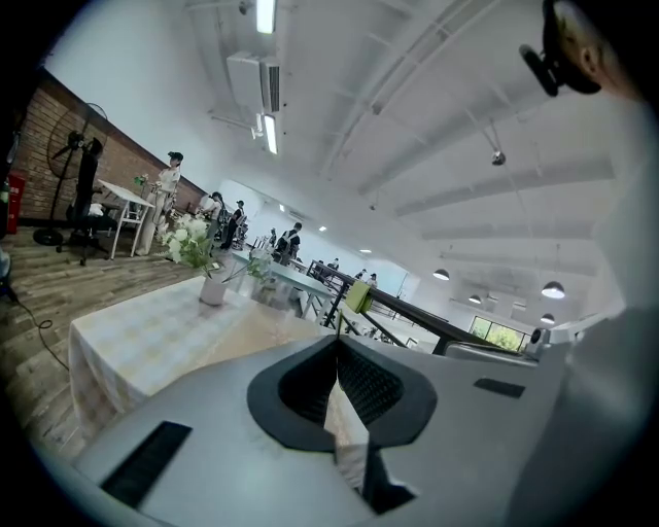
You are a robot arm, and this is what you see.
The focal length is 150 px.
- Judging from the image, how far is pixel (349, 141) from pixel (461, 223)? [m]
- 3.63 metres
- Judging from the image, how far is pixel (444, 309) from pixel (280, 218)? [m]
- 7.46 metres
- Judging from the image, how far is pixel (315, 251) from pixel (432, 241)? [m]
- 4.24 metres
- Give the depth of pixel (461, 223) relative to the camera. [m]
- 3.52 metres
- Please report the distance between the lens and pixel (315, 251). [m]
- 5.48 metres
